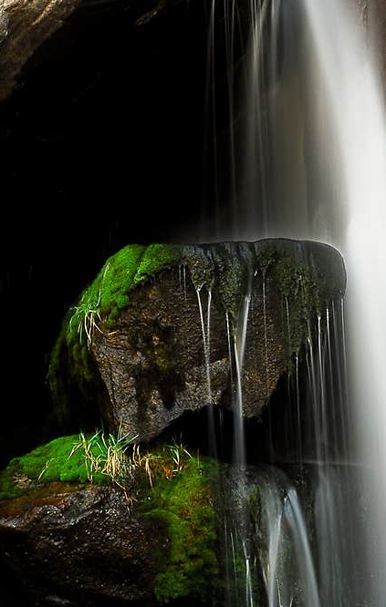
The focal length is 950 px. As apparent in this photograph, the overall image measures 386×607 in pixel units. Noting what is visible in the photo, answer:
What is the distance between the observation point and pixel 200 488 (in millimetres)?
6331

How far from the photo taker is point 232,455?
6.62 meters

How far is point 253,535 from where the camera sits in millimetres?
6310

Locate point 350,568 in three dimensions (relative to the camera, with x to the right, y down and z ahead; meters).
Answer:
(1.06, 1.77, 6.35)

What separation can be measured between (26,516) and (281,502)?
1687 millimetres

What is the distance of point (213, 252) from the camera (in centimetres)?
672

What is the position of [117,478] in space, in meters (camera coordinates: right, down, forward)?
(-0.48, 1.12, 6.14)

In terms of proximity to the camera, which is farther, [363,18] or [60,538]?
[363,18]

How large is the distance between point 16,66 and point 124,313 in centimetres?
187

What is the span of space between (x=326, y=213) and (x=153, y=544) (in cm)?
328

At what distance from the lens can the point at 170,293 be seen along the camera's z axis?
6.56 meters

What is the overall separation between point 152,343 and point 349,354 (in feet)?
4.70

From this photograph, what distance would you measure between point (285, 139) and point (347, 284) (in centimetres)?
186

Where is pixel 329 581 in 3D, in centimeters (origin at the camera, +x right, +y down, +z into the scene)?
(91, 184, 630)

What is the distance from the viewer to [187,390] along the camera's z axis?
6478 millimetres

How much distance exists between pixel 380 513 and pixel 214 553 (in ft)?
3.91

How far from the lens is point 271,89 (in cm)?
819

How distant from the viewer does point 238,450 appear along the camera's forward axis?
6604mm

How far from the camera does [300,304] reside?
6.75m
